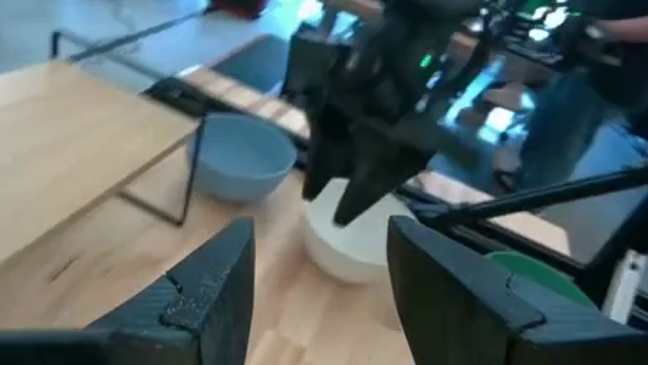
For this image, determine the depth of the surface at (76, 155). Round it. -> 16 inches.
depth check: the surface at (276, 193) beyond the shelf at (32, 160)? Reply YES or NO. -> YES.
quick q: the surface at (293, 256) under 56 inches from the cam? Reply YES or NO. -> YES.
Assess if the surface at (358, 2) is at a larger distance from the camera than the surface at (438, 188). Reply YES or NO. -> YES.
